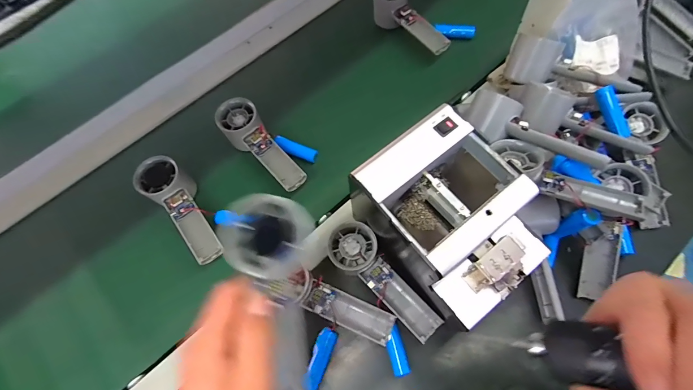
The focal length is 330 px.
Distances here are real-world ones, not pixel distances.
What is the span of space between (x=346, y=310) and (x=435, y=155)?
222mm

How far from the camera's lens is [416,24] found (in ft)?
1.781

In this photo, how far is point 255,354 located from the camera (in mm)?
229

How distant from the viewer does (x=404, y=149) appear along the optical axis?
1.038ft

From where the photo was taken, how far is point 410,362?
379 mm

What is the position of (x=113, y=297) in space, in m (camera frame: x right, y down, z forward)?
(-0.293, 0.130, 0.429)

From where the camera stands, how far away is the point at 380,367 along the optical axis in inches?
14.98

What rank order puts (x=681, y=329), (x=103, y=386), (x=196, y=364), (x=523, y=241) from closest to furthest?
1. (x=681, y=329)
2. (x=196, y=364)
3. (x=523, y=241)
4. (x=103, y=386)

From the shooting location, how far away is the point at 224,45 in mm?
589

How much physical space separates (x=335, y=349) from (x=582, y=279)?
306 mm

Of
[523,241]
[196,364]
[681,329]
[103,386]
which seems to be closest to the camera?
[681,329]

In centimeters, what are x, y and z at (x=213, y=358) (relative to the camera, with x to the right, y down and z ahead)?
(-8.7, 10.8, 22.1)

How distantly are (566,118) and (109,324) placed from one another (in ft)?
1.989

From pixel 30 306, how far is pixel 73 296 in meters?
0.056

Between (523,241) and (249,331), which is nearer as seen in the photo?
(249,331)

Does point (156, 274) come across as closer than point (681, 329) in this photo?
No

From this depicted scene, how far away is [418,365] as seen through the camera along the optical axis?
14.85 inches

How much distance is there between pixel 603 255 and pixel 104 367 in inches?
24.16

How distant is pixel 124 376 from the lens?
401 mm

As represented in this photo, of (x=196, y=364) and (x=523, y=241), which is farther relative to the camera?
(x=523, y=241)

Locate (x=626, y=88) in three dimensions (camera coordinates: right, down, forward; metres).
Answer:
(0.360, -0.136, 0.415)

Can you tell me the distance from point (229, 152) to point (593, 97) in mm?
508

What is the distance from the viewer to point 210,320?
0.768 feet
